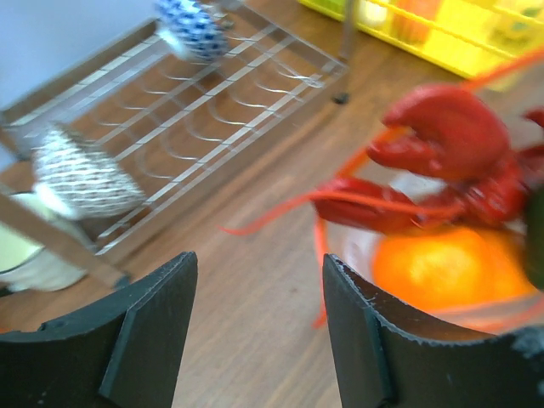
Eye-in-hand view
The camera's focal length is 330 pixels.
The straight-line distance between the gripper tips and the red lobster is 105mm.
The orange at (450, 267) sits 192mm from the camera.
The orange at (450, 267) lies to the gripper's right.
